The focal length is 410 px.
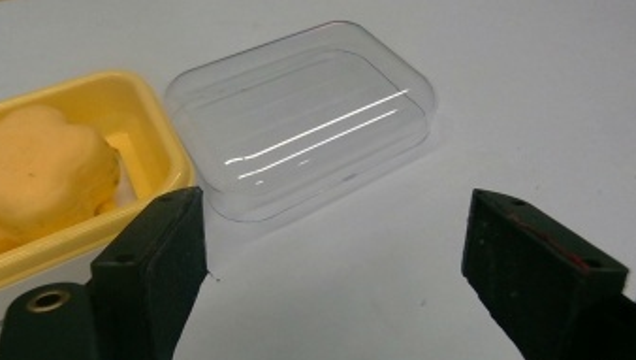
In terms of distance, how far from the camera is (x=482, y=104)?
1.210 ft

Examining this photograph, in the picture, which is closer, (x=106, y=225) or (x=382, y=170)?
(x=106, y=225)

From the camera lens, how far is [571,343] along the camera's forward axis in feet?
0.238

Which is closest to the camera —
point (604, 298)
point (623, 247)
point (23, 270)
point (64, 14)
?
point (604, 298)

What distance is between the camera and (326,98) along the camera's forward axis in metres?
0.365

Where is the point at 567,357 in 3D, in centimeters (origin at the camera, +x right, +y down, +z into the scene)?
(4.4, 3.1, 7.3)

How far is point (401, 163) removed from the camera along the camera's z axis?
1.073 feet

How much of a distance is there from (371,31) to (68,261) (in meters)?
0.341

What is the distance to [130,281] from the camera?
65 mm

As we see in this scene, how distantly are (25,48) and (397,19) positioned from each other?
1.185ft

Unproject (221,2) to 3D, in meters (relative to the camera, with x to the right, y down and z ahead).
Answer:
(-0.103, -0.187, 0.432)

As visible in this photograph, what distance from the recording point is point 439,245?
284mm

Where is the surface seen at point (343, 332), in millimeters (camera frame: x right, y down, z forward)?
(15, 94, 249)

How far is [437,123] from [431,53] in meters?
0.090

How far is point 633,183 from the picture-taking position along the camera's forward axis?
324mm

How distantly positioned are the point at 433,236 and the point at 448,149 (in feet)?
0.275

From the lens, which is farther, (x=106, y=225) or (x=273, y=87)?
(x=273, y=87)

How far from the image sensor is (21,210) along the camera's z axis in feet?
0.697

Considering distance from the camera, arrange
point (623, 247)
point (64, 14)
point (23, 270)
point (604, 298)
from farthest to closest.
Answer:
point (64, 14), point (623, 247), point (23, 270), point (604, 298)

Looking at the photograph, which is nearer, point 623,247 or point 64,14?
point 623,247

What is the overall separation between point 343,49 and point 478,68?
0.128m

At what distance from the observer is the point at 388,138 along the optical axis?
342 millimetres

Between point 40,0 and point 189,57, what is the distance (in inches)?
6.97
